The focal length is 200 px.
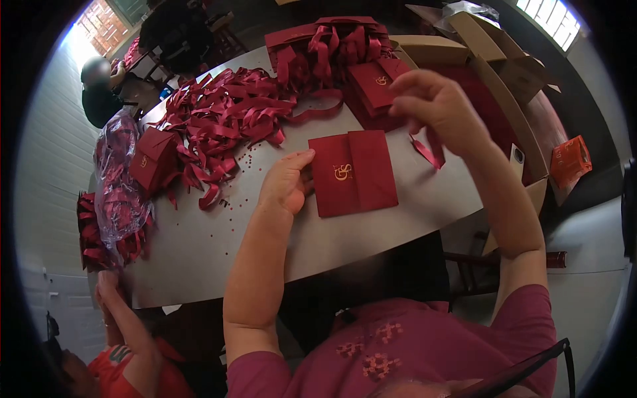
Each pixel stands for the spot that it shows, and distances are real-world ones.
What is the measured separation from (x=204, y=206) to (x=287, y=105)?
28.2cm

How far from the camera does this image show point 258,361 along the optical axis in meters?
0.219

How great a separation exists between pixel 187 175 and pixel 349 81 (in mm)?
415

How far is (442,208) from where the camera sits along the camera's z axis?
13.05 inches

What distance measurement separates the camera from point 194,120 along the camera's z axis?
1.285 ft

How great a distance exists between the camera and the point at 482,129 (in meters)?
0.170

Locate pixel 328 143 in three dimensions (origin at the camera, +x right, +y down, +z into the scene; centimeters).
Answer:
(0.3, -11.5, 33.7)

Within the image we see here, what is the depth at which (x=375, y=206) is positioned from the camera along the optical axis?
0.338 meters

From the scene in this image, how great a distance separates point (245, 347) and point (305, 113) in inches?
17.66

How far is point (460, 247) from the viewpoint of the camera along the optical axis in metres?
0.992

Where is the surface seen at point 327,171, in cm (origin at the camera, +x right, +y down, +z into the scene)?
(0.1, -6.5, 33.5)

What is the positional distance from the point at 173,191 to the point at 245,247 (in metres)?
0.304

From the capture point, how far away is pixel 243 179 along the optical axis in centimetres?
38.7

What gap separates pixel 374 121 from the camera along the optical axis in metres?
0.365

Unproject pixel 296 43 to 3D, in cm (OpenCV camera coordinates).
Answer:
(-6.0, -34.0, 30.7)

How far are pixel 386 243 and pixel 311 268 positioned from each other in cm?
13.6

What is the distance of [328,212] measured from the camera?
33.5cm
